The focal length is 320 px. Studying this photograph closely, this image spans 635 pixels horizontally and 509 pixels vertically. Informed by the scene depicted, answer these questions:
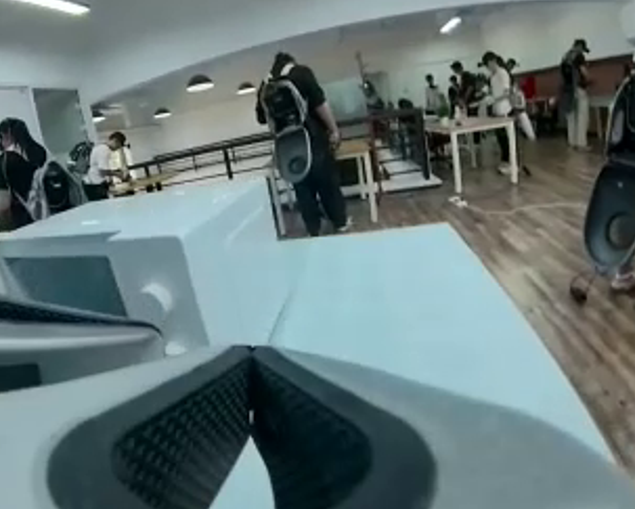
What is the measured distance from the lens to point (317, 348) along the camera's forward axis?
51.6cm

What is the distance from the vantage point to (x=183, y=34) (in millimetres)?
3125

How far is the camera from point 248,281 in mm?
430

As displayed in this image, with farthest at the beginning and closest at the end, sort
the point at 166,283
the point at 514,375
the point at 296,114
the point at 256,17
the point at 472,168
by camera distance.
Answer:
the point at 472,168, the point at 256,17, the point at 296,114, the point at 514,375, the point at 166,283

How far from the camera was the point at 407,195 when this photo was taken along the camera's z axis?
364.7 cm

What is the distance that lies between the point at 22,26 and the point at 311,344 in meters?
4.72

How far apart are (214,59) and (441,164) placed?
3.72 metres

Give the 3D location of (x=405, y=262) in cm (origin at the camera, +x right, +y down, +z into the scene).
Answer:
(20.2, 2.2, 74.2)

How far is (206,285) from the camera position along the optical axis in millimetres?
313

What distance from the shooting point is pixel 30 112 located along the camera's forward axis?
2.53 m

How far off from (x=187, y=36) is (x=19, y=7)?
87.98 inches

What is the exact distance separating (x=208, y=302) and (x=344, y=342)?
0.27 meters

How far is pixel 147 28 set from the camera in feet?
10.04

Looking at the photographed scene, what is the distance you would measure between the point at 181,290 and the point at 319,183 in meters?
2.34

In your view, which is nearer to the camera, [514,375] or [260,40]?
[514,375]

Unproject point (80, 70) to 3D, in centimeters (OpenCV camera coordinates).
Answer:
(-333.1, -253.0, 316.4)

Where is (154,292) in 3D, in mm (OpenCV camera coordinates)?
(-162, 43, 295)

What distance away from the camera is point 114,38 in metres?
3.10

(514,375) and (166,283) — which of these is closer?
(166,283)

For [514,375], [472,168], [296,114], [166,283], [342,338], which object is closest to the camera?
[166,283]

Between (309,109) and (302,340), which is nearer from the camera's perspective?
(302,340)

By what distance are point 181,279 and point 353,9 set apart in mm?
3948

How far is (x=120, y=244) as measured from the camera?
29.2 cm
